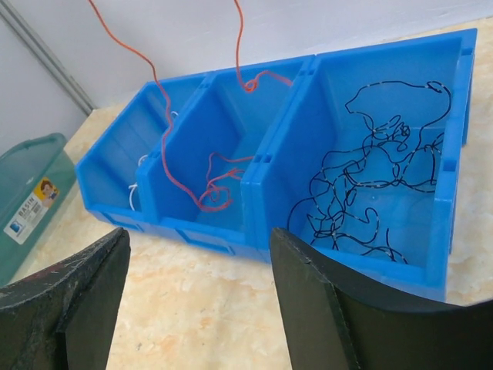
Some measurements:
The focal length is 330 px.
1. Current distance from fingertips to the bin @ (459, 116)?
0.231 meters.
